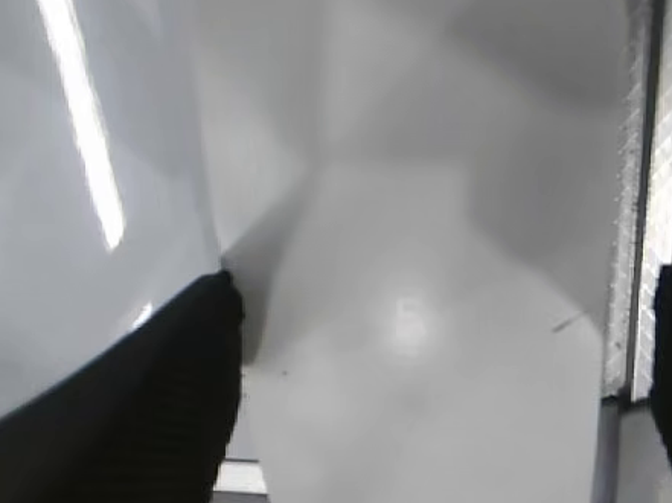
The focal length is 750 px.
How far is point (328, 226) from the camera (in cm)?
11.3
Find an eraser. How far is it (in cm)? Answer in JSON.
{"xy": [415, 233], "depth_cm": 11.2}
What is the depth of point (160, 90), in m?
0.144
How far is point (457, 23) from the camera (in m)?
0.101
